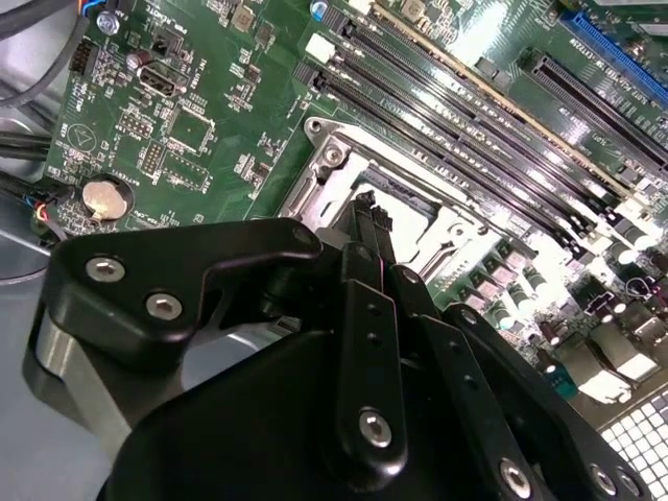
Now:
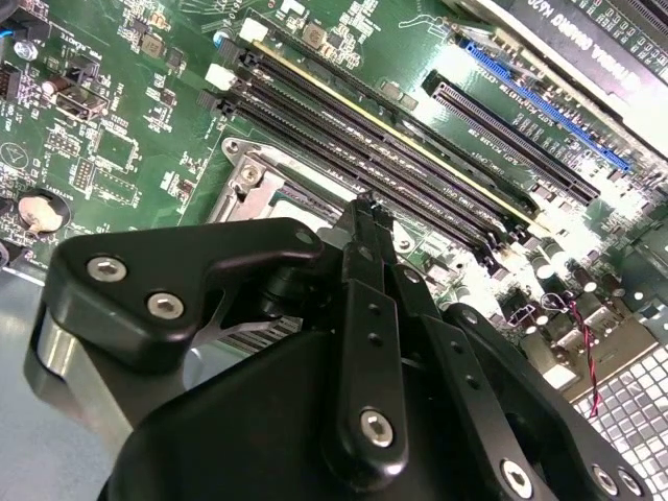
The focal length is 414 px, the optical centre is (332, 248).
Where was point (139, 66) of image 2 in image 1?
[225, 40]
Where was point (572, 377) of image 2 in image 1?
[652, 367]
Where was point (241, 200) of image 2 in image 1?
[321, 184]
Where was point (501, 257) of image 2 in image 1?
[588, 240]
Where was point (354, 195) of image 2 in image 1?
[436, 178]
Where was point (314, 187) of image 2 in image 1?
[397, 169]
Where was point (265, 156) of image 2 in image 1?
[349, 136]
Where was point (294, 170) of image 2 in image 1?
[377, 152]
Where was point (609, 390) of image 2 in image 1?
out of view
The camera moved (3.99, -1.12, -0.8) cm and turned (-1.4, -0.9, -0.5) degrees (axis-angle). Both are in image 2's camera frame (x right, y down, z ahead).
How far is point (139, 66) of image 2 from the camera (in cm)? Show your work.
Match in image 1: (225, 40)
Lens distortion: small
Without the rotation = (225, 40) rotated by (1.4, 0.9, 0.5) degrees = (232, 27)
Shift in x = 232 - 139 = 93 px
Pixels from centre = 232 - 332 = -100 px
Depth = (focal length * move right - pixels from centre * move ahead) / shift = (414 * 3.99 - (-100) * (-0.8)) / 93 = (1651.86 - 80) / 93 = 1571.86 / 93 = 16.9 cm
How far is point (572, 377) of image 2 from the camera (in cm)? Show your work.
Match in image 1: (652, 367)
Lens distortion: small
Without the rotation = (652, 367) rotated by (1.4, 0.9, 0.5) degrees = (659, 360)
Shift in x = 659 - 572 = 87 px
Pixels from centre = 659 - 332 = 327 px
Depth = (focal length * move right - pixels from centre * move ahead) / shift = (414 * 3.99 - 327 * (-0.8)) / 87 = (1651.86 - (-261.6)) / 87 = 1913.46 / 87 = 22.0 cm
